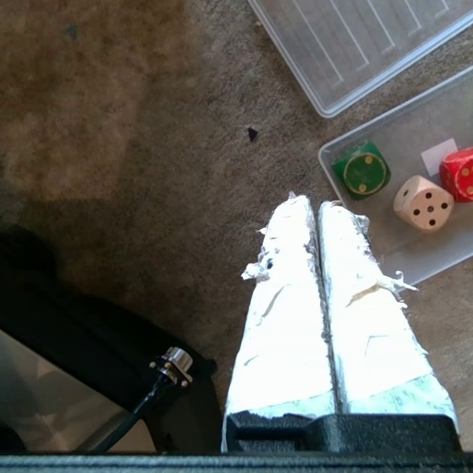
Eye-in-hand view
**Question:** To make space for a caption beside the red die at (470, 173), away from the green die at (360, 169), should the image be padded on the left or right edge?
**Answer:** right

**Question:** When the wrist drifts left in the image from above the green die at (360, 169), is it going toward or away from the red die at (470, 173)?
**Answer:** away from

